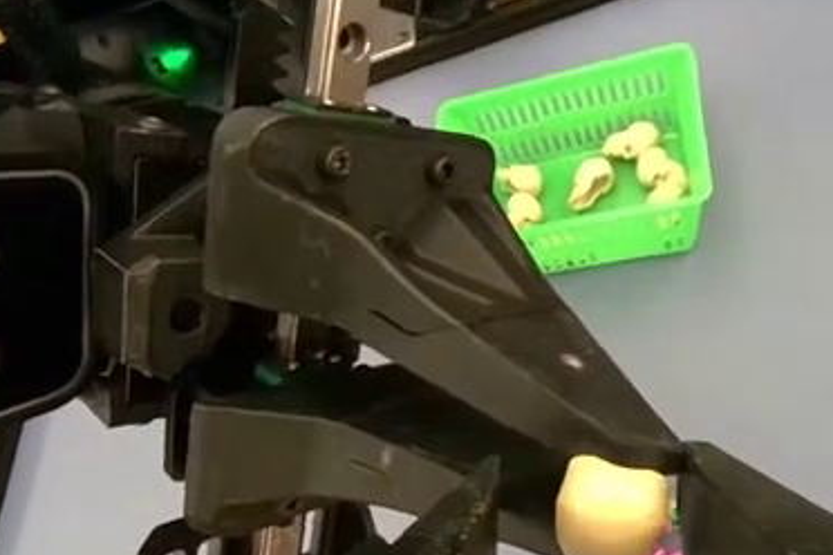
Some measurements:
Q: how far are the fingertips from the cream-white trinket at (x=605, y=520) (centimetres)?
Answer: 1.4cm.
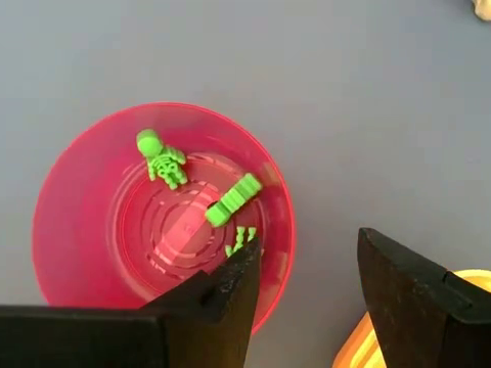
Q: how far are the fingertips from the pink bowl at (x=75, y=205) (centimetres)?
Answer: 11.9cm.
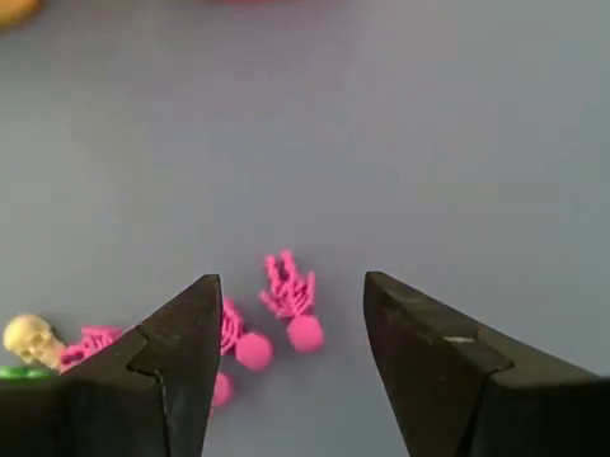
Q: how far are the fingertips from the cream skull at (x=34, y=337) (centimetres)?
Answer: 10.4cm.
